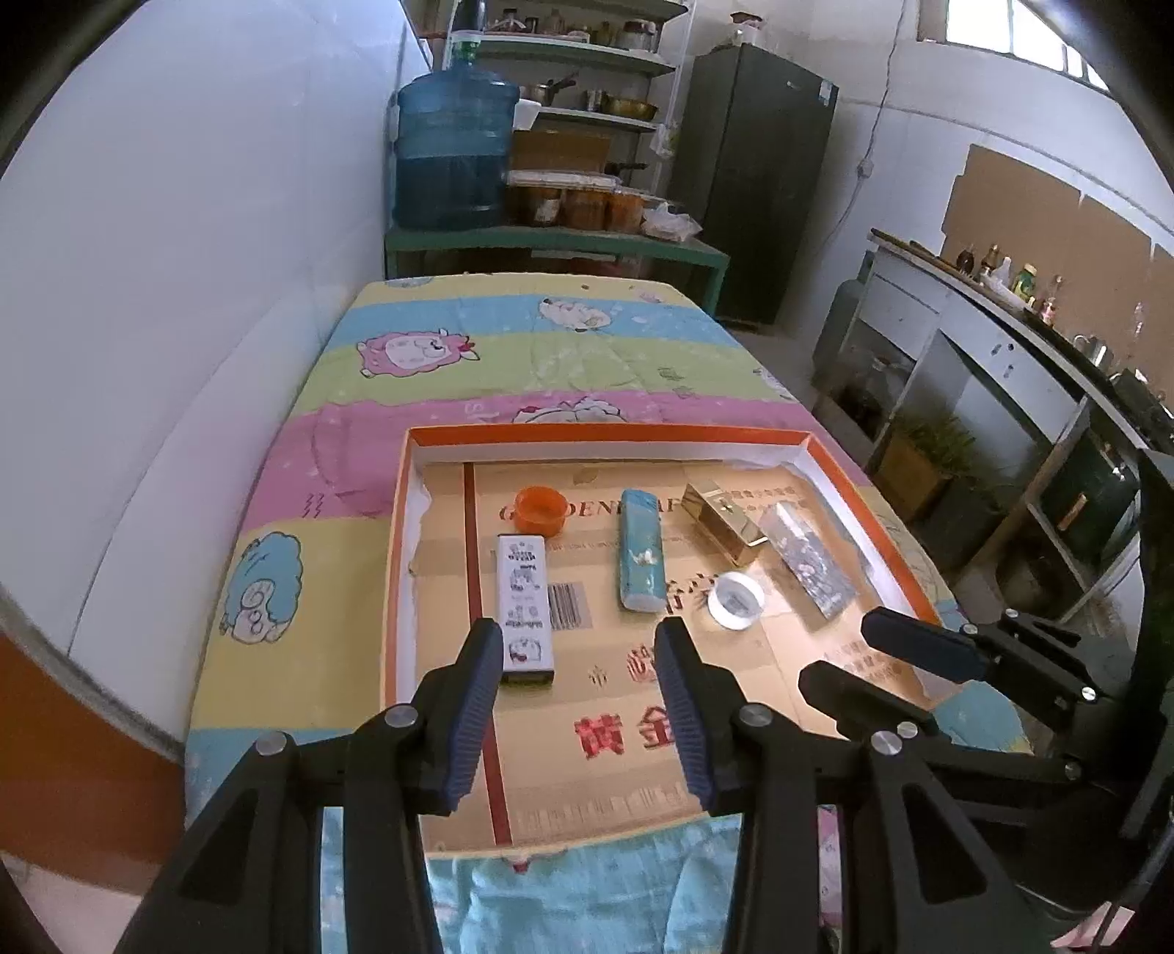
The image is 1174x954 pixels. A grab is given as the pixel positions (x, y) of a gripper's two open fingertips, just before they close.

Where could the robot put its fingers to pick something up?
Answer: [[598, 547], [676, 557]]

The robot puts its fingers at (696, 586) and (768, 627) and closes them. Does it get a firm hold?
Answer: Yes

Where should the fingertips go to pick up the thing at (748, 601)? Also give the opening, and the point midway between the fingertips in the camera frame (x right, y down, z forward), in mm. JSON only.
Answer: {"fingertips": [[693, 580], [770, 634]], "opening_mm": 52, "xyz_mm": [81, 52, 231]}

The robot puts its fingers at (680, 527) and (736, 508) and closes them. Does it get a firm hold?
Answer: Yes

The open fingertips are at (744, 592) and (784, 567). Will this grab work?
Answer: No

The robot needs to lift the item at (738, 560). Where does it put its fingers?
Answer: [[669, 531], [746, 507]]

